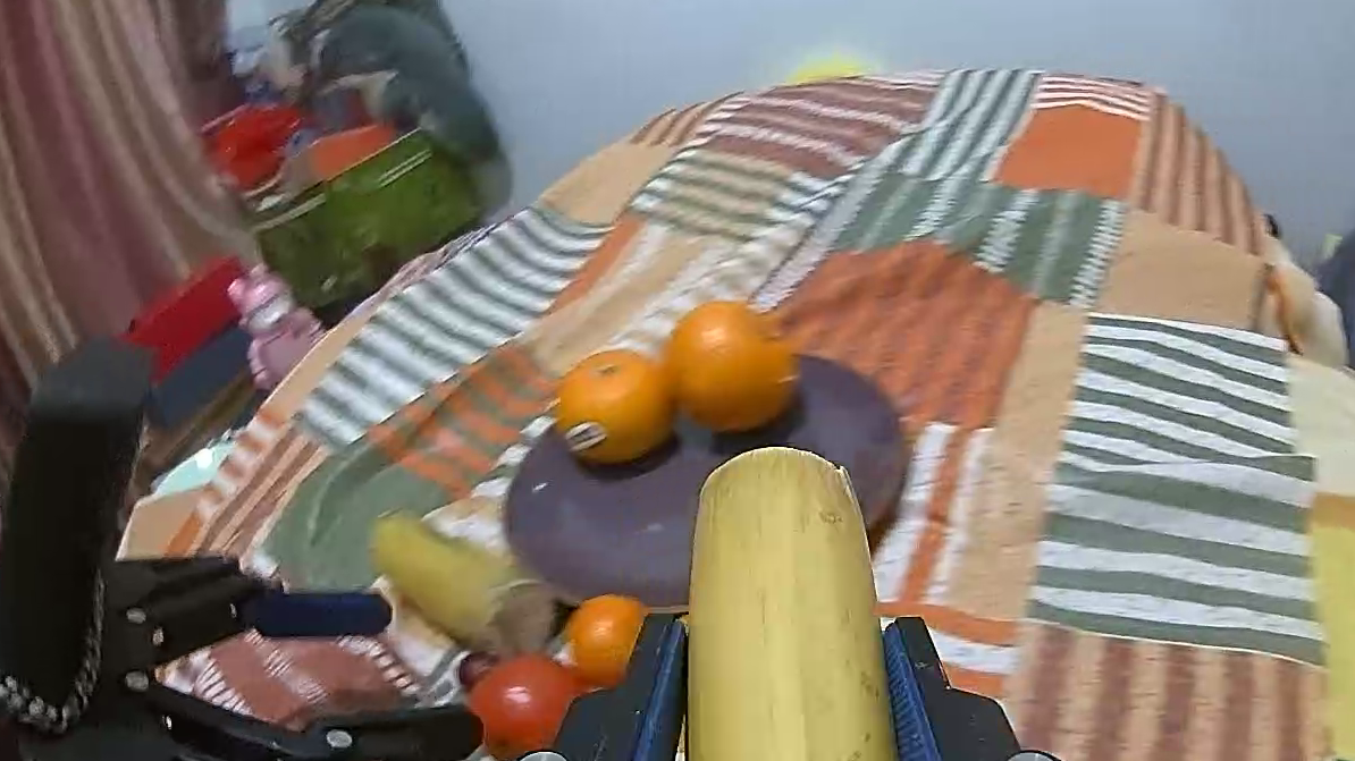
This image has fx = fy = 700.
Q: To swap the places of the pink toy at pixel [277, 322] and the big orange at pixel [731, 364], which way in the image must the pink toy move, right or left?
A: right
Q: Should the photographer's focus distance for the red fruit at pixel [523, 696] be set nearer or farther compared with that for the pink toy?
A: nearer
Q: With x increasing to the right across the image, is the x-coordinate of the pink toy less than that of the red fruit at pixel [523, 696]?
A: yes
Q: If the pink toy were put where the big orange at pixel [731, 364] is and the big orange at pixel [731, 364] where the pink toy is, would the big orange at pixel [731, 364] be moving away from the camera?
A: yes
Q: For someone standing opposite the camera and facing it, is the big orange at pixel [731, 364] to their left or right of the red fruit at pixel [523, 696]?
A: left
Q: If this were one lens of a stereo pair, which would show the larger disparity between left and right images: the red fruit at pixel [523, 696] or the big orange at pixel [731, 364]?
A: the red fruit
